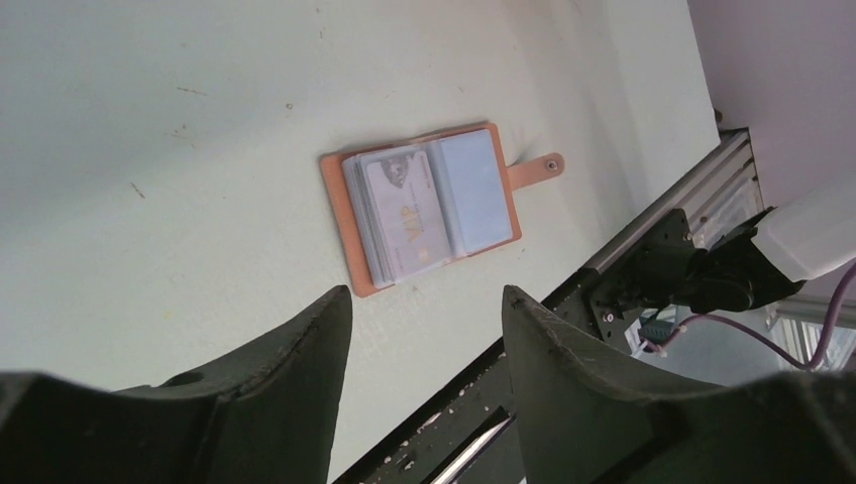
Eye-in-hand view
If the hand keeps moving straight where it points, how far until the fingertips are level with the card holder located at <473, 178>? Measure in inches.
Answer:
~7.4 inches
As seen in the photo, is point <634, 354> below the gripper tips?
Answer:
yes
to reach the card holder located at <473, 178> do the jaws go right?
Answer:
yes
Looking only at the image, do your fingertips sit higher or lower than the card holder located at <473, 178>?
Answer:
lower
